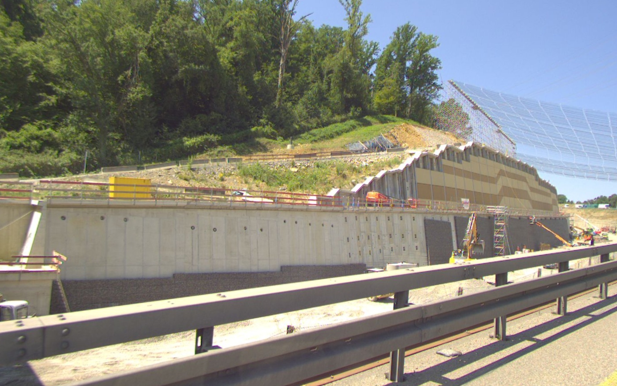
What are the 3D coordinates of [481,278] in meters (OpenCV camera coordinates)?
(17.07, 8.16, 43.67)

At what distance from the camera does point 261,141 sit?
7563cm

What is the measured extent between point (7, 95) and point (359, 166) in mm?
48420

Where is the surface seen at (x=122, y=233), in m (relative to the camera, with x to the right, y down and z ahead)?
(-13.41, 2.82, 31.43)

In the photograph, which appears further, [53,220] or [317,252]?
[317,252]

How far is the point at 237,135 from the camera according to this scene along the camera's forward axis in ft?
243

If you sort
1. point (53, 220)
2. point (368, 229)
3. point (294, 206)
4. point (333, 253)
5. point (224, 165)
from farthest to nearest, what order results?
point (224, 165)
point (368, 229)
point (333, 253)
point (294, 206)
point (53, 220)

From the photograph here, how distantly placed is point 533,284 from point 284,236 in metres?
24.6

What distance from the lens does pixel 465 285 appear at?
41.8 meters

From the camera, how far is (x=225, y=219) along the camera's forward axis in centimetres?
3781

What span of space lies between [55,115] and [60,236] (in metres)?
37.7

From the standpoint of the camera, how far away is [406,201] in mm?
59431

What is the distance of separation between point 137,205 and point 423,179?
49128 millimetres

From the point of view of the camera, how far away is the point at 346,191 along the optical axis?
2281 inches

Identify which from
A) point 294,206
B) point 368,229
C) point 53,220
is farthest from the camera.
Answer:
point 368,229

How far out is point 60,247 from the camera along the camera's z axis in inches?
1122

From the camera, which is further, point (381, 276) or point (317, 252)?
point (317, 252)

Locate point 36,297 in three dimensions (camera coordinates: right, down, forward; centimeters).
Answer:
(-1552, 575, 2476)

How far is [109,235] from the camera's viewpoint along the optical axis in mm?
30801

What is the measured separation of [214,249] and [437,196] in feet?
154

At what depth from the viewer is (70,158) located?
174ft

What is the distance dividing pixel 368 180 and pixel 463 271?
20304 mm

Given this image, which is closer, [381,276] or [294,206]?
[381,276]
